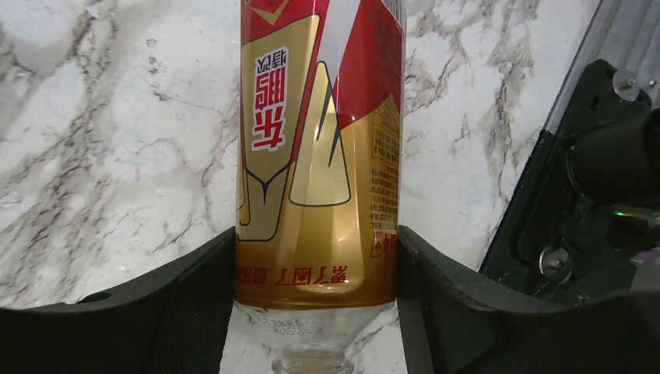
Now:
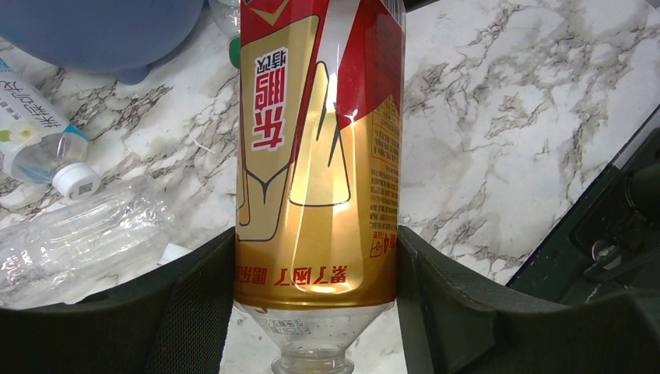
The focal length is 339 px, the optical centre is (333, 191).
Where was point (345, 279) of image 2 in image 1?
moved
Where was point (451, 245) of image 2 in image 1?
hidden
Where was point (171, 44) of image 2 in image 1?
out of view
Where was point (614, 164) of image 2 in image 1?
[547, 128]
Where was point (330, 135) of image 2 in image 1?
moved
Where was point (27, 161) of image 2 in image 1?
out of view
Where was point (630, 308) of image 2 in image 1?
on the gripper
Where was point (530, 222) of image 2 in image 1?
[460, 246]
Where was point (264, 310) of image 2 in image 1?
moved
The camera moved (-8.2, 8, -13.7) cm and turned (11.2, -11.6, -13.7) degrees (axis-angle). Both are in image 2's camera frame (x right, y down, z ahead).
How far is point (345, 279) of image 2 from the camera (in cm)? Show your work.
Same point in image 1: it moved, so can't triangulate
Depth ≈ 10.8 cm
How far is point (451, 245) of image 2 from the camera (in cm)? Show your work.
Same point in image 1: hidden, so can't triangulate
Depth ≈ 33.3 cm
